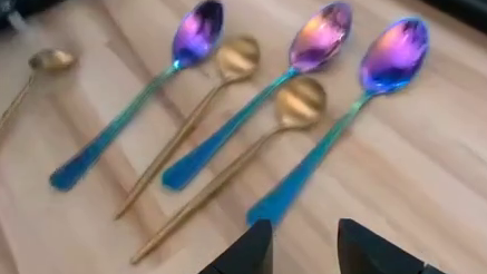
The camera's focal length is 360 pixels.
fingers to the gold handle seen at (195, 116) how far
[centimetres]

19.8 cm.

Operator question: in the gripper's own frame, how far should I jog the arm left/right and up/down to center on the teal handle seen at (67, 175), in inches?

6.5 in to the left, 1.6 in down.

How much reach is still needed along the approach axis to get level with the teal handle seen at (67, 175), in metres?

0.150 m.

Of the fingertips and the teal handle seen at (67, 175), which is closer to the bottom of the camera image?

The fingertips.

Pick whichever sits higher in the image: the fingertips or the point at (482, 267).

The fingertips.

